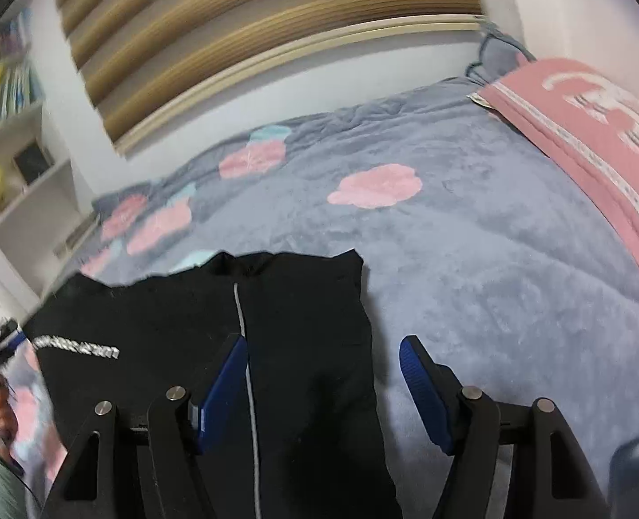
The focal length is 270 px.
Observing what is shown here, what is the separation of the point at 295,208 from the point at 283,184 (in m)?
0.12

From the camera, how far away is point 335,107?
78.4 cm

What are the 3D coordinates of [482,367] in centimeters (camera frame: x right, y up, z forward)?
(13.3, -8.7, 18.2)

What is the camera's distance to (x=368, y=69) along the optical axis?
68.6 centimetres

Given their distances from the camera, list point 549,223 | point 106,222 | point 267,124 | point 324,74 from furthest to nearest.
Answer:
point 106,222
point 267,124
point 324,74
point 549,223

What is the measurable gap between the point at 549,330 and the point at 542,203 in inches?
8.03

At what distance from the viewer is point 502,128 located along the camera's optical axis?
444 mm

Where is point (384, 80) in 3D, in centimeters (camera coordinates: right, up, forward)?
(20.0, 56.0, 70.8)

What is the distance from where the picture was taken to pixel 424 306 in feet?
0.82

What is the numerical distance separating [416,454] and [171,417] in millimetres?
179

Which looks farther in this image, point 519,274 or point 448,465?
point 519,274

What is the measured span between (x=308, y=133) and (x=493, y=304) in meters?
0.65

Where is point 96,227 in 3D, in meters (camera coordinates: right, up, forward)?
(-1.023, 0.158, 0.942)

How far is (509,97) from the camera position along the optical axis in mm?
414

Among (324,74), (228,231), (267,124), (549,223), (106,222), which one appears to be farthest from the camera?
(106,222)

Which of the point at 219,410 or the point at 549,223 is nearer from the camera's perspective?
the point at 219,410

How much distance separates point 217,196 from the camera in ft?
2.07

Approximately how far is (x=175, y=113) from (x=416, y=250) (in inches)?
34.78

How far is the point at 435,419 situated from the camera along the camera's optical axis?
0.217ft

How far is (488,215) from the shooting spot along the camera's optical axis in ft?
1.01

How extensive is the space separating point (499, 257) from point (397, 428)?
20.6cm

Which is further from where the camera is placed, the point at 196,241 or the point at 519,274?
the point at 196,241

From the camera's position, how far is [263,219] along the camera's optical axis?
47.6cm
